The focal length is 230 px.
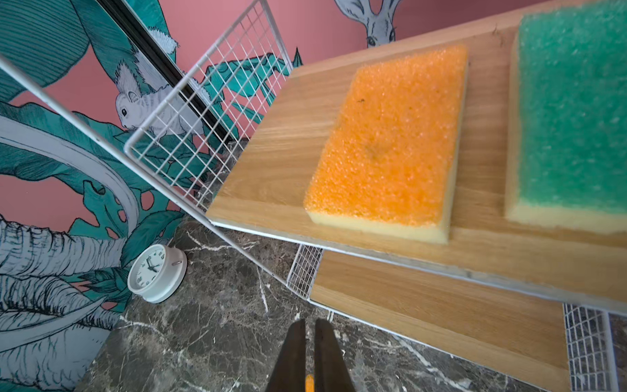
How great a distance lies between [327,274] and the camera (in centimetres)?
37.1

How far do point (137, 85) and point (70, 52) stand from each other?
0.120m

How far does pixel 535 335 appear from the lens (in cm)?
25.2

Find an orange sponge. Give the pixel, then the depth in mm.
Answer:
[387,141], 124 mm

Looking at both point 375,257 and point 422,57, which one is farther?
point 422,57

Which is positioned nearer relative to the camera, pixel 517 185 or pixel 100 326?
pixel 517 185

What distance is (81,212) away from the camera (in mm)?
488

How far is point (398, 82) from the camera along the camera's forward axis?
0.482ft

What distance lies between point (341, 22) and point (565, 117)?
0.401 m

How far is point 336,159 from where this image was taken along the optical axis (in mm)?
132

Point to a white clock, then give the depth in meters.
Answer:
(157, 273), 0.476 meters

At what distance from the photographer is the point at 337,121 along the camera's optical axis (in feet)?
0.487

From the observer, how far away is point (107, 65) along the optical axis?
507mm

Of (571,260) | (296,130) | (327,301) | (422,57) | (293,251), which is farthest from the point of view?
(293,251)

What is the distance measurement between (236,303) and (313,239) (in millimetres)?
354

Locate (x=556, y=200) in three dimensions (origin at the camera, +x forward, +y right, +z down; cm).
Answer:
(8.2, 8.5, 0.2)

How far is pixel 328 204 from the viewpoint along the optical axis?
119 millimetres

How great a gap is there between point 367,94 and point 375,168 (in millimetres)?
60

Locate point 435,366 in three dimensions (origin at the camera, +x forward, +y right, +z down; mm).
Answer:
(277, 146, 191)
